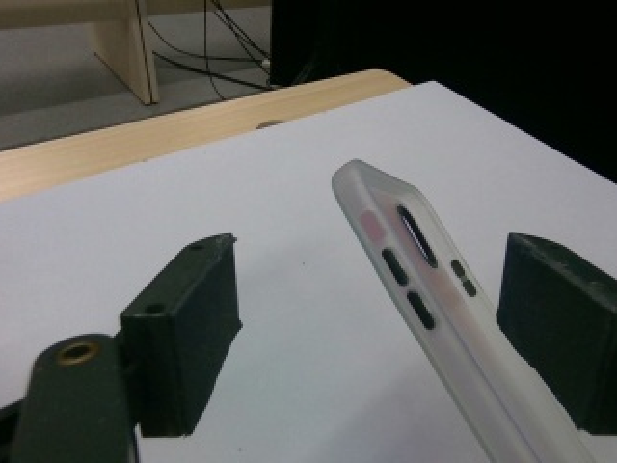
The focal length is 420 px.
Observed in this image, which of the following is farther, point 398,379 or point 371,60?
point 371,60

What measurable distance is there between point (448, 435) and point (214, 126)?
0.369 meters

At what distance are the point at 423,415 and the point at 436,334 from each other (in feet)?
0.519

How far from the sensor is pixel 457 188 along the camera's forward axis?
15.37 inches

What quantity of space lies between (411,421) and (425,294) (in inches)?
6.25

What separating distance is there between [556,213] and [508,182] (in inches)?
2.12

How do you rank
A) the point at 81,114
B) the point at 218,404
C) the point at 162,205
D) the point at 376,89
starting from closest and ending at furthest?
1. the point at 218,404
2. the point at 162,205
3. the point at 376,89
4. the point at 81,114

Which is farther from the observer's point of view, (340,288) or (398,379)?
(340,288)

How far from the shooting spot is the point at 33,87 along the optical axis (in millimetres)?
1684

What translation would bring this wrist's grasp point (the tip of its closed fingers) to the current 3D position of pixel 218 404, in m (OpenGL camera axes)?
(-0.065, -0.085, -0.115)

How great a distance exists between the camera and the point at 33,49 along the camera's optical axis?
6.240 ft

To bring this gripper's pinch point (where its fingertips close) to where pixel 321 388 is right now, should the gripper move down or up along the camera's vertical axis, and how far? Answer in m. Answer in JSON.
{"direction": "down", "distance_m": 0.083}

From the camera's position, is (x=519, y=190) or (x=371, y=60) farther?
(x=371, y=60)

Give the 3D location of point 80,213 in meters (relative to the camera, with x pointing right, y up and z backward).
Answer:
(-0.166, 0.013, -0.316)

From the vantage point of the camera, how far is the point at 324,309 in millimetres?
279

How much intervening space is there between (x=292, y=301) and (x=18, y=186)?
10.18 inches

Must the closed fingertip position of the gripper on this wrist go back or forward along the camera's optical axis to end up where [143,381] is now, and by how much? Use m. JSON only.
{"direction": "back", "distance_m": 0.037}

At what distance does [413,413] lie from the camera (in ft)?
0.767

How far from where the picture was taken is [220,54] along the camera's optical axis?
2.007 metres

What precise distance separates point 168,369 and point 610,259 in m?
0.390

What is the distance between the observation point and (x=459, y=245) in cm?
33.7

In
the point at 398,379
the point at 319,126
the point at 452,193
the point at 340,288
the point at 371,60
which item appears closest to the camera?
the point at 398,379

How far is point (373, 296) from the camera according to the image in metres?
0.292

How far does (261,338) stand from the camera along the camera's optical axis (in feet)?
0.849

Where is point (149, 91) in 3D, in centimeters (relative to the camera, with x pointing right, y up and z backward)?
(-60.4, 53.4, -163.8)

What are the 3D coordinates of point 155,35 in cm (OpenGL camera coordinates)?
(-72.4, 93.1, -203.4)

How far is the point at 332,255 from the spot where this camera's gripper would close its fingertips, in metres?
0.202
